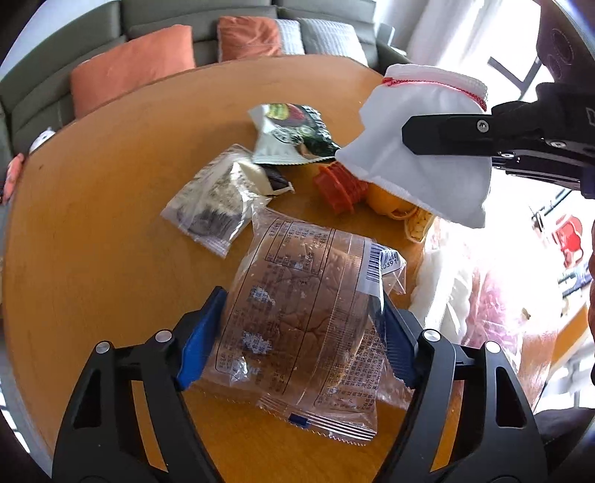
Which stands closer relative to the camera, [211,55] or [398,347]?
[398,347]

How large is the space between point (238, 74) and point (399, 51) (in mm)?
1835

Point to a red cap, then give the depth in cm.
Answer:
(337, 186), 17.3 cm

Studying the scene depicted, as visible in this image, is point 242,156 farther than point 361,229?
No

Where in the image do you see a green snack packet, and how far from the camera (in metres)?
(290,134), 0.180 metres

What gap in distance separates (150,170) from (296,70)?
12.30 inches

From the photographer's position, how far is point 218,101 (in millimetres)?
245

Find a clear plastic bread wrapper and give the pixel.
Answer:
(309, 320)

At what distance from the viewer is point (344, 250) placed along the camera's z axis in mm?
107

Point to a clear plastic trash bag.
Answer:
(483,297)

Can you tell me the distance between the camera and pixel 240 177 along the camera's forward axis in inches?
6.08

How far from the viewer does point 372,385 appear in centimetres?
8.4

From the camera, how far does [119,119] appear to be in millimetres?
210

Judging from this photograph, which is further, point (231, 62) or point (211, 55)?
point (211, 55)

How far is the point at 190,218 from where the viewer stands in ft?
0.509

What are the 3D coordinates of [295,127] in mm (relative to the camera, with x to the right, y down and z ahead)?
(-3, -95, 184)

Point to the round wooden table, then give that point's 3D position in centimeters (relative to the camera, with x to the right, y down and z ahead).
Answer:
(112, 223), at (-15.6, -1.2, 14.5)

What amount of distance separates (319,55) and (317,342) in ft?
1.858

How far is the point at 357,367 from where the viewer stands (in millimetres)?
87

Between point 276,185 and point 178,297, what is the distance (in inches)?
4.21

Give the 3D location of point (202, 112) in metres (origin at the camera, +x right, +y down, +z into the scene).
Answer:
(-0.116, -0.151, 0.230)

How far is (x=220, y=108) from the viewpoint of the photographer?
23.7 cm

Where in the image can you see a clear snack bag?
(216,197)
